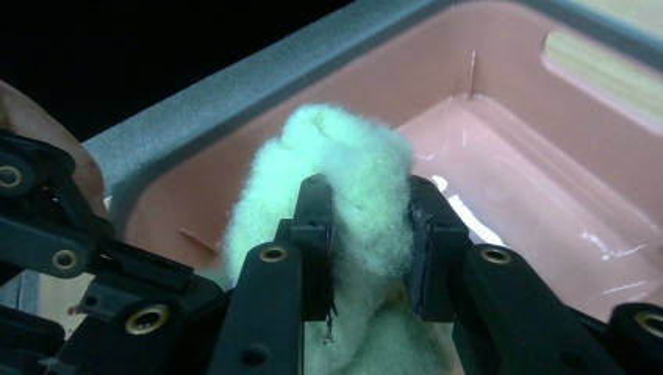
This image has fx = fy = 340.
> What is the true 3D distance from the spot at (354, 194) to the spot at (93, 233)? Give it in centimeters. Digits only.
6.7
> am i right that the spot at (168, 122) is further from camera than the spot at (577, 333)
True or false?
True
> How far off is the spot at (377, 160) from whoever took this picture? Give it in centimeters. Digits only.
8.9
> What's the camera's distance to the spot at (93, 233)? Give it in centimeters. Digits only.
8.6
